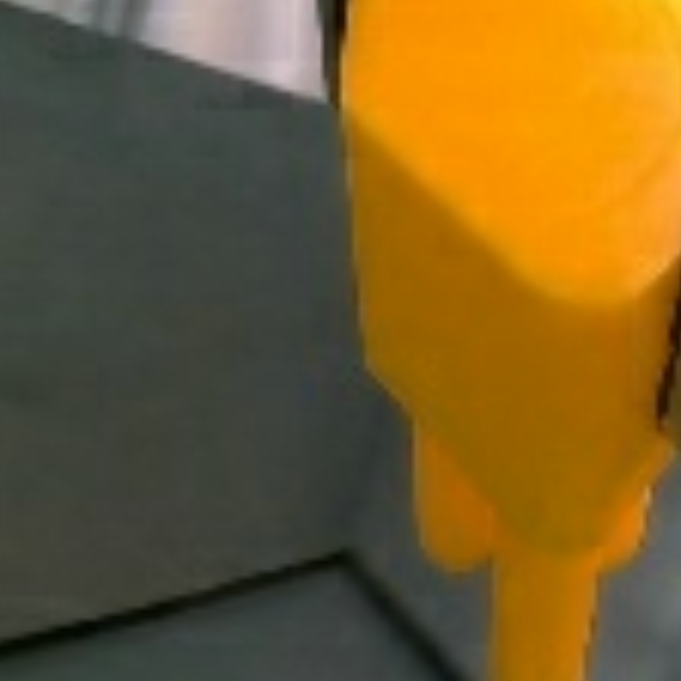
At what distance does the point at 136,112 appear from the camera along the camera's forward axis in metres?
0.481

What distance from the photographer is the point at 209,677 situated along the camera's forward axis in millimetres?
433

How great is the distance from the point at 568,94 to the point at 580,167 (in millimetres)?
11

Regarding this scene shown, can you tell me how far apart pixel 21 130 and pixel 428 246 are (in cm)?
33.9

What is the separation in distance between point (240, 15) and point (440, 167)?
840 millimetres

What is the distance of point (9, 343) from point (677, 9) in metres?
0.334

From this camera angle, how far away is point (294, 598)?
50.6cm

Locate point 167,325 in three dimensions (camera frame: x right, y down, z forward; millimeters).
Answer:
(-82, -5, 474)

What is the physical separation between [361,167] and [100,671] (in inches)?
12.33

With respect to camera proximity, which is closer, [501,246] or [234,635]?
[501,246]

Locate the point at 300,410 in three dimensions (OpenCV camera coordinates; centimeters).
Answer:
(-2.1, 2.9, 53.4)

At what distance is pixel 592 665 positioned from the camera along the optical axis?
1.579 feet

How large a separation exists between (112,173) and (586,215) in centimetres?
37.4

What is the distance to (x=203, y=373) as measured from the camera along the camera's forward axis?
1.595 ft

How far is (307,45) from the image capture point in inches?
34.97

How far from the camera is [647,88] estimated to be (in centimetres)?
12.9

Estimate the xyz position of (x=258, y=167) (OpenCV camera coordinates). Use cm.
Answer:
(-4.3, -7.1, 53.6)

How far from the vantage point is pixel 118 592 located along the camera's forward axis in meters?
0.431

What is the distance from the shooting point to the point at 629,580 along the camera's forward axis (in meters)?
0.499
